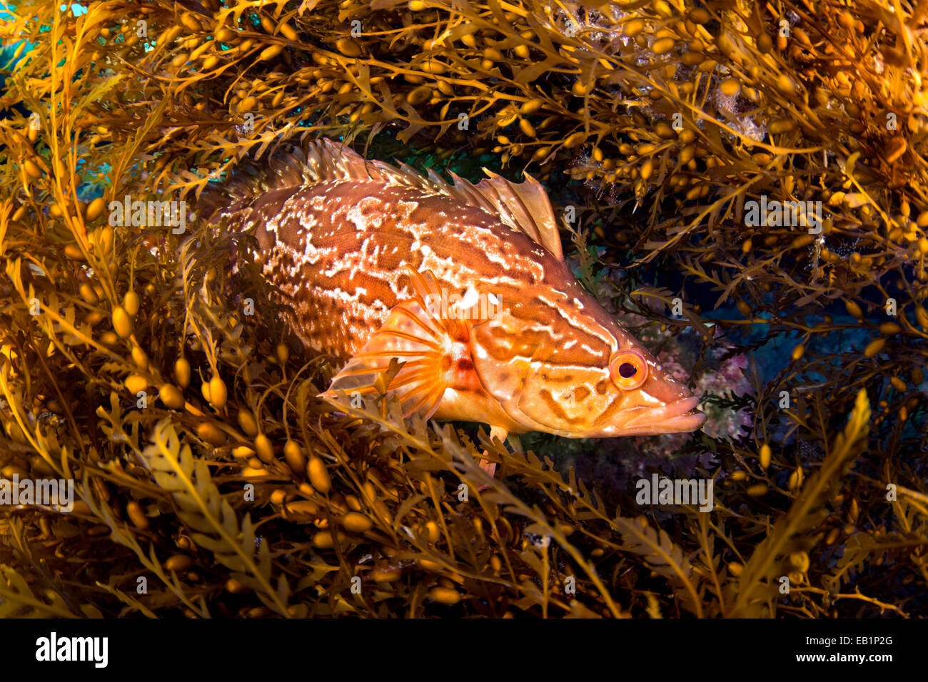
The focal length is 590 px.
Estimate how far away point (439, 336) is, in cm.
19.9
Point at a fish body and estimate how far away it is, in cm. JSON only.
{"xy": [447, 296], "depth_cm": 20.1}
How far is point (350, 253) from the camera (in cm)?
21.6
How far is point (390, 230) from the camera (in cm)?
21.3
